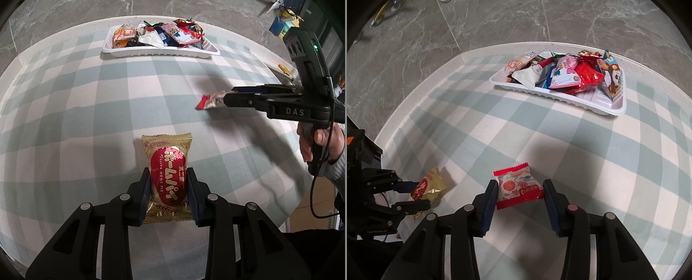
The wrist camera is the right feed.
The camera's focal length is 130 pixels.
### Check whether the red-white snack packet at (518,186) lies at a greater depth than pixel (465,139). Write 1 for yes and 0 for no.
0

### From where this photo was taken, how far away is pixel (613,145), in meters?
It's roughly 0.152 meters from the lens.

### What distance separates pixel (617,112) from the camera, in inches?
The depth is 5.6 inches.

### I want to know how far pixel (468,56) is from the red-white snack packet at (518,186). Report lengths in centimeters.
Roughly 64.4 centimeters in a straight line.

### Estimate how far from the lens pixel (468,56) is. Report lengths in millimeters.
The camera is 482 millimeters from pixel (468,56).

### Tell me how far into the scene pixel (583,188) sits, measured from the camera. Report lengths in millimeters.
It's roughly 136 millimeters from the lens.

